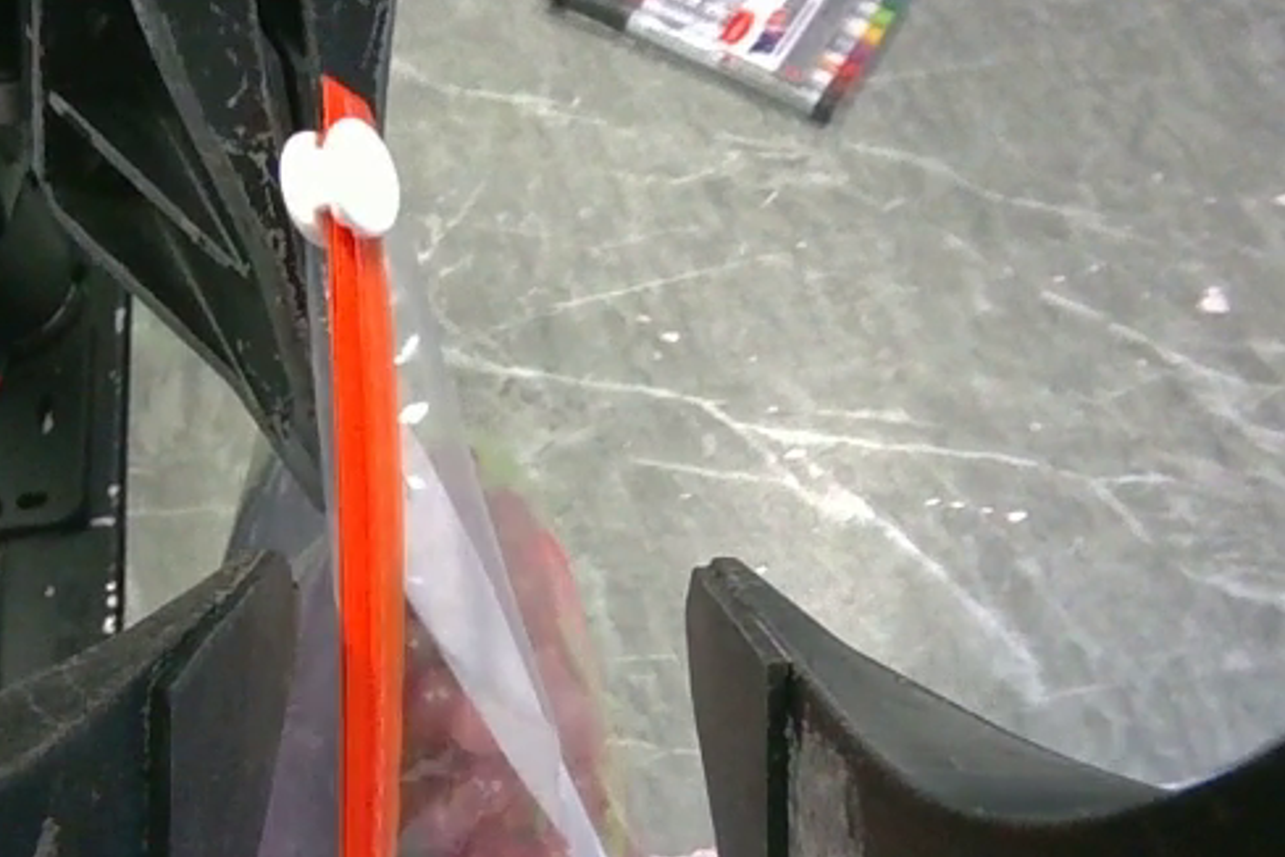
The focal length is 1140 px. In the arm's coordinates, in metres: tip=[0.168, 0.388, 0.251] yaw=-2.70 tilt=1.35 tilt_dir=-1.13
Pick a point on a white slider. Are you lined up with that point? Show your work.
White slider: pixel (340, 182)
Going straight down, the gripper lands at: (492, 626)
Error right in the image ≈ -0.020 m
Error up in the image ≈ 0.048 m
Image right, in the arm's axes = (cos(yaw), sin(yaw)) = (cos(-2.70), sin(-2.70)) = (-0.904, -0.427)
Image up, in the arm's axes = (-sin(yaw), cos(yaw)) = (0.427, -0.904)
Move = error right × image right + error up × image up = -0.020 × (-0.904, -0.427) + 0.048 × (0.427, -0.904) = (0.039, -0.035) m
New position = tip + move = (0.168, 0.388) + (0.039, -0.035) = (0.207, 0.353) m
Distance to move = √(0.039² + (-0.035)²) = 0.052 m
Lined up (within 0.02 m)? 0.052 ≥ 0.02, so no
